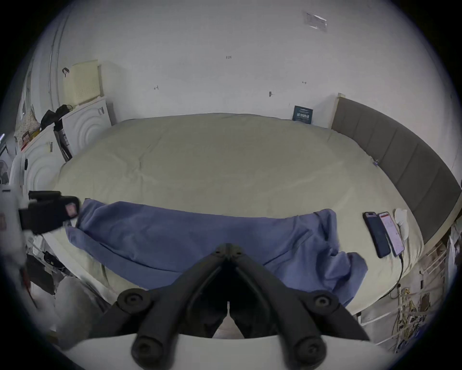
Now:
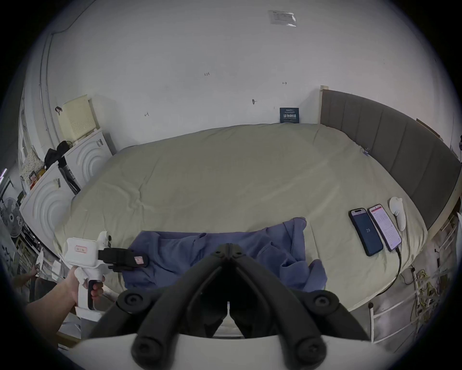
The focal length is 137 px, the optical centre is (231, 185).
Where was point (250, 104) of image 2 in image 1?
[267, 96]
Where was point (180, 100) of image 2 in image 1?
[195, 78]
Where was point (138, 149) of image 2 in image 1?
[141, 122]
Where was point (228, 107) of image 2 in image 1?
[244, 95]
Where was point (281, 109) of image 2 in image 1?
[296, 107]
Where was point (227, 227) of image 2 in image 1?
[247, 211]
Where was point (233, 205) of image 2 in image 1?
[253, 188]
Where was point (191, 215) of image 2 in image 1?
[204, 193]
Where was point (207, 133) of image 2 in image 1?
[218, 116]
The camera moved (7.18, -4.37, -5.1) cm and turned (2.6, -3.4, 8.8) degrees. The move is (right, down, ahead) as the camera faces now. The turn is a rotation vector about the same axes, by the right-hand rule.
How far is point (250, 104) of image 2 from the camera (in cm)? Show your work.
Match in image 1: (267, 96)
Lens distortion: too large to triangulate
Depth ≈ 98.3 cm
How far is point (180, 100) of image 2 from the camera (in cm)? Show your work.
Match in image 1: (195, 78)
Lens distortion: too large to triangulate
Depth ≈ 96.0 cm
